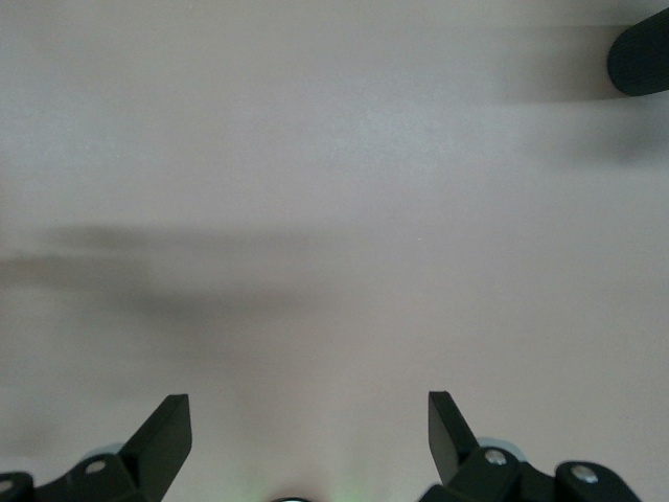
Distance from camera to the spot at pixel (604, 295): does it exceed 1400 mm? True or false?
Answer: False.
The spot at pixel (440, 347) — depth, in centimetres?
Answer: About 64.2 cm from the camera.
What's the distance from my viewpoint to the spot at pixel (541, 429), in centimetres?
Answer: 67.1 cm from the camera.
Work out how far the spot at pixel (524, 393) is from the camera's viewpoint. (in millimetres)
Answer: The depth is 659 mm.
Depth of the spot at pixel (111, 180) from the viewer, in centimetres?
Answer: The camera is 58.9 cm from the spot at pixel (111, 180).
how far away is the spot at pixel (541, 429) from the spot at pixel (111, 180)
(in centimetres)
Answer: Around 78.9 cm, point to point.
